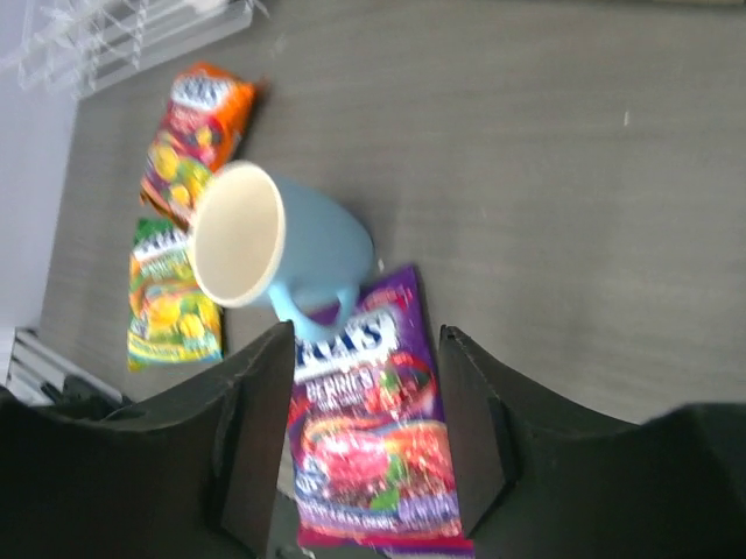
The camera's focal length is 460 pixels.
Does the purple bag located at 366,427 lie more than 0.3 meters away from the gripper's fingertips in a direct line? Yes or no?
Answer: no
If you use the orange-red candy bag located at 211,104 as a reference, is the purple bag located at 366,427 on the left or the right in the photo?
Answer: right
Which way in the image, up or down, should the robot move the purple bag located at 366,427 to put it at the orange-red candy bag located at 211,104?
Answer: up
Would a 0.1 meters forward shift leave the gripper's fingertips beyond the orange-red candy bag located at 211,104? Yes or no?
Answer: no
